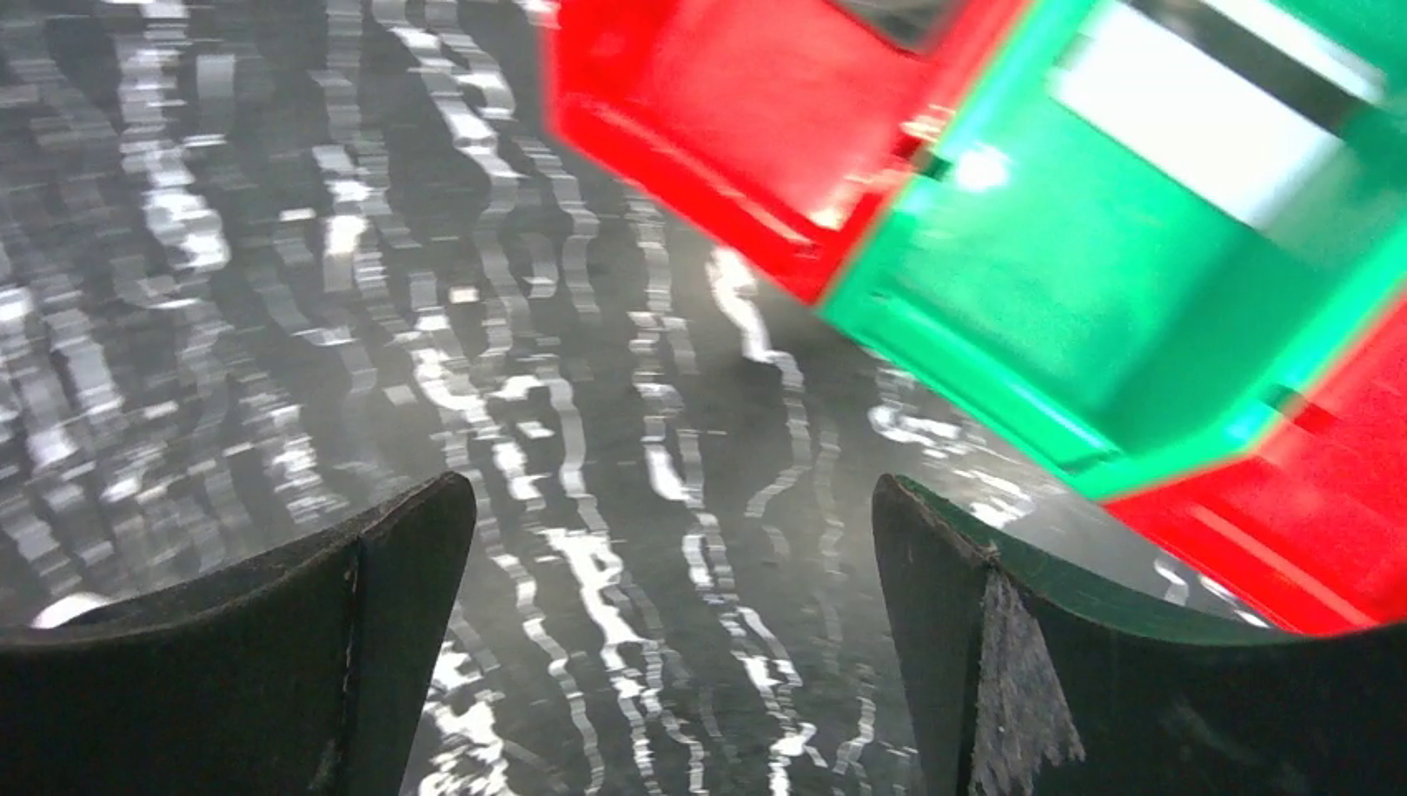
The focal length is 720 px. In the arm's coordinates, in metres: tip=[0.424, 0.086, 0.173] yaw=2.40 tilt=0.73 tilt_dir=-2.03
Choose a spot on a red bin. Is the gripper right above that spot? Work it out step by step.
Red bin: at (745, 103)
Where the gripper would land: (770, 382)
Error right in the picture ≈ -0.011 m
Error up in the picture ≈ 0.111 m
Picture right, in the arm's axes = (cos(yaw), sin(yaw)) = (cos(2.40), sin(2.40)) = (-0.737, 0.675)
Picture up, in the arm's axes = (-sin(yaw), cos(yaw)) = (-0.675, -0.737)
Move = error right * picture right + error up * picture up = -0.011 * (-0.737, 0.675) + 0.111 * (-0.675, -0.737) = (-0.067, -0.089) m
New position = tip + move = (0.424, 0.086) + (-0.067, -0.089) = (0.357, -0.003) m
Length of the move = sqrt((-0.067)^2 + (-0.089)^2) = 0.111 m
Lined up (within 0.02 m)? 0.111 >= 0.02, so no
